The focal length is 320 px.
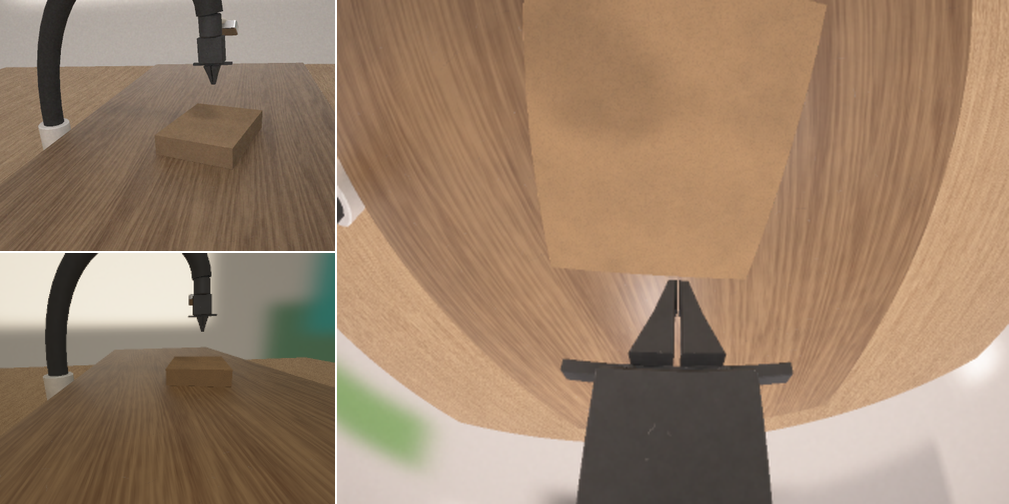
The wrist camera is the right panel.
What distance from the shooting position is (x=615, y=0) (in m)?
0.140

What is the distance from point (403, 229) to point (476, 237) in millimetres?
126

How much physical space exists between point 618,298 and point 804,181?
0.864ft

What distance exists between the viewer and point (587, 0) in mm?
139

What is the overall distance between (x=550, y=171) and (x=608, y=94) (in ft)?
0.245

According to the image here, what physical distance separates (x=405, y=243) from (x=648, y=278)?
349 mm

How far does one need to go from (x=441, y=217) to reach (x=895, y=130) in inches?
19.91

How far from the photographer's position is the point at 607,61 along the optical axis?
166 millimetres

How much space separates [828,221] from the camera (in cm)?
32.5

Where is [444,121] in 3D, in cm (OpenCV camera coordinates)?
(-22.0, -11.7, 23.0)

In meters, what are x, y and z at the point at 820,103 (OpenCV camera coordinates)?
(0.129, -0.125, 0.233)

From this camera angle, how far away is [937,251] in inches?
58.42

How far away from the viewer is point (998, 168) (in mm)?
1072

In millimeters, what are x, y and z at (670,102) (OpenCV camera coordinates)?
(-2, -95, 187)

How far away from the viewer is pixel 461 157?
25.8 cm

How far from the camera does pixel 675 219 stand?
25.2 centimetres

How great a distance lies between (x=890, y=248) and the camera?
36.0 cm
